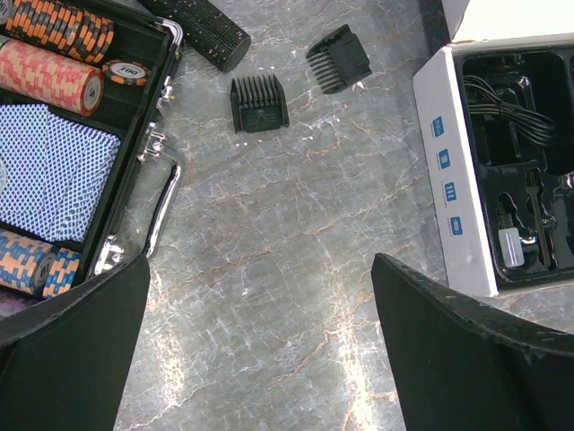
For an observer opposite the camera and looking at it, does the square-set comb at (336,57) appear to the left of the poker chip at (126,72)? Yes
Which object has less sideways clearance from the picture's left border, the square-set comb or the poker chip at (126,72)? The poker chip
